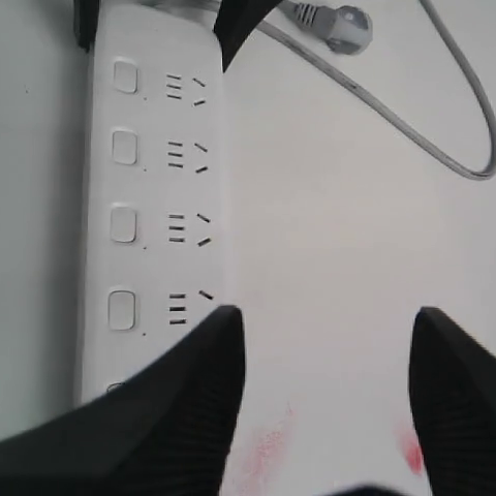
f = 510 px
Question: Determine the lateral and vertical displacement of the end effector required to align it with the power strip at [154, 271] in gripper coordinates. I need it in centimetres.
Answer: The sideways and vertical offset from the gripper's axis to the power strip at [154, 271] is 8.3 centimetres left and 3.5 centimetres down.

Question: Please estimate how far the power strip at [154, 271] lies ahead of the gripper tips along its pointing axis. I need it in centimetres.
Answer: Moving straight along its axis, the tool tip reaches the level of the power strip at [154, 271] after 12.8 centimetres.

